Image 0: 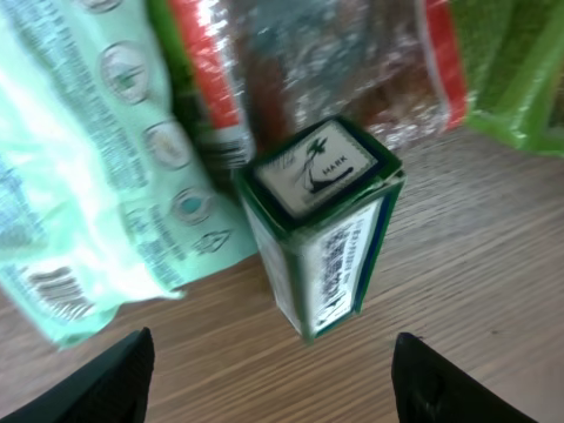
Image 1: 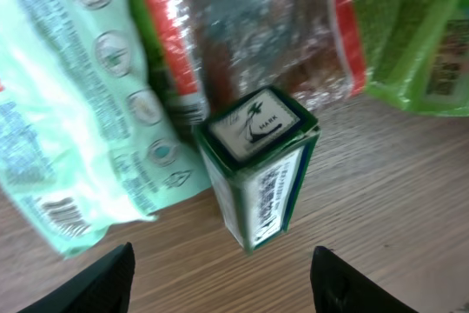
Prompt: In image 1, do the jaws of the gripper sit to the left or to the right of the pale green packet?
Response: right

